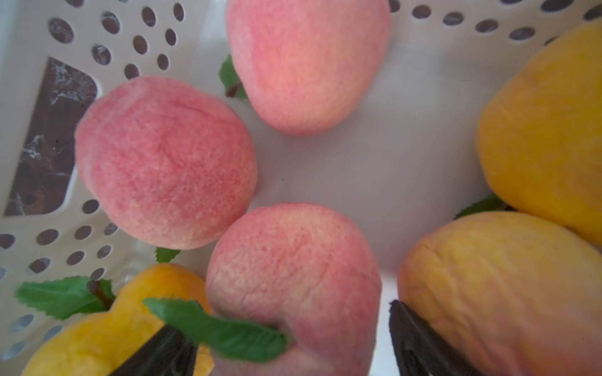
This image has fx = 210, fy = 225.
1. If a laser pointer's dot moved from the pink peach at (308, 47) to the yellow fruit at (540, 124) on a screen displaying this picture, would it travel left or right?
right
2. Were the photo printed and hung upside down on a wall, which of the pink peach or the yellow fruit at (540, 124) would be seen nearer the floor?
the pink peach
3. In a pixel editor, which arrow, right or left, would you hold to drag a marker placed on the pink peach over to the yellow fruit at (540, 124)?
right
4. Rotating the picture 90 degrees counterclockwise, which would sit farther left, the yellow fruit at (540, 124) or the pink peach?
the pink peach
